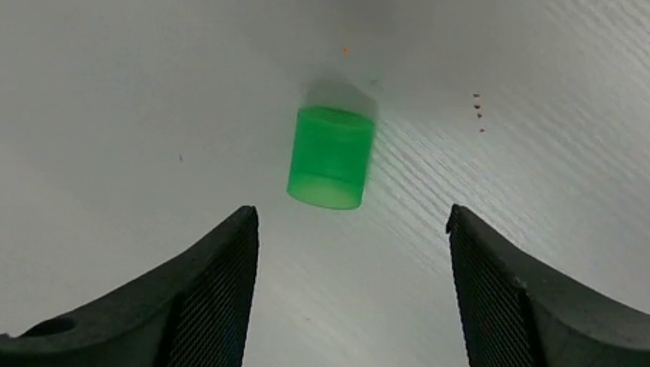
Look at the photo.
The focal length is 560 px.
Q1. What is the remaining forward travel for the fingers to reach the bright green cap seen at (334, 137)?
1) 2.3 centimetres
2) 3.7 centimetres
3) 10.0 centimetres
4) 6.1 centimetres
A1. 2) 3.7 centimetres

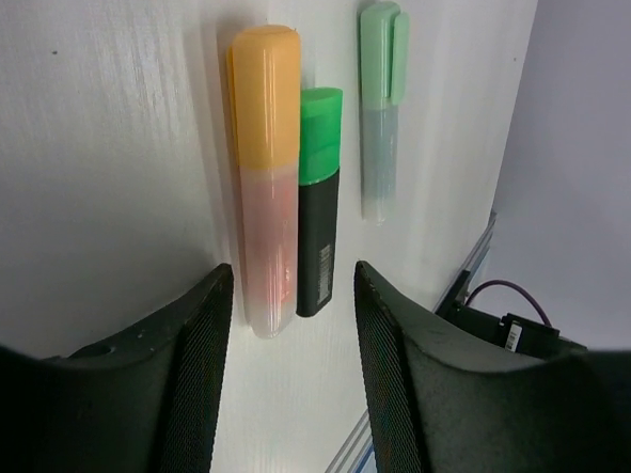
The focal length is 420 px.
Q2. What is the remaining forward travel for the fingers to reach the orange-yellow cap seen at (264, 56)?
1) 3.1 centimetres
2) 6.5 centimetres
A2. 1) 3.1 centimetres

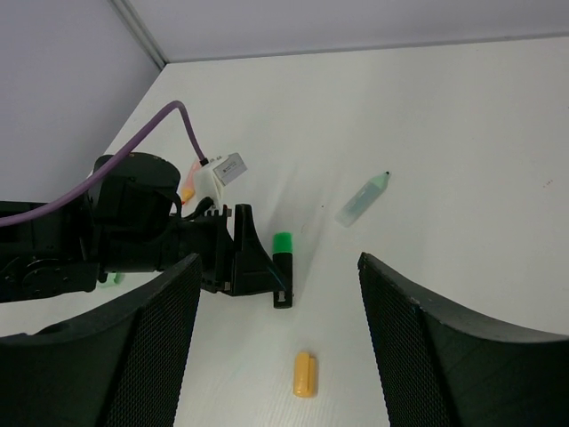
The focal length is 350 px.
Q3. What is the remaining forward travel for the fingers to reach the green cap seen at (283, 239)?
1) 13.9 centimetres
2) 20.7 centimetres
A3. 2) 20.7 centimetres

